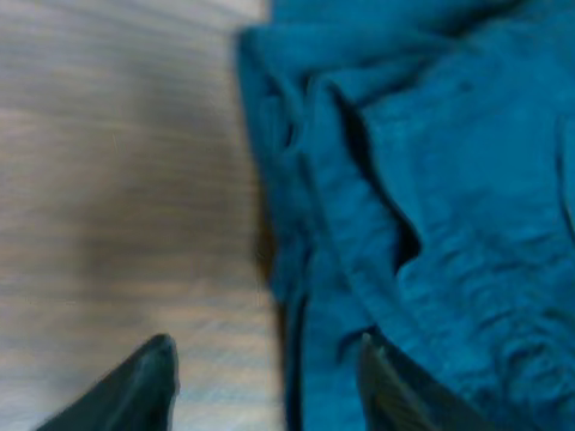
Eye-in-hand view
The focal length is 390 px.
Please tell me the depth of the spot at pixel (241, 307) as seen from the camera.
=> 174 millimetres.
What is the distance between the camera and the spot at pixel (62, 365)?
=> It's 145 millimetres away.
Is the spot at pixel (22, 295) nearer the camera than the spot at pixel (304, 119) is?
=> yes
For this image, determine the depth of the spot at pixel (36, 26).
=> 171 millimetres from the camera.
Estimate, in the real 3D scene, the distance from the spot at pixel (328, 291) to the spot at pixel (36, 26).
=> roughly 180 millimetres
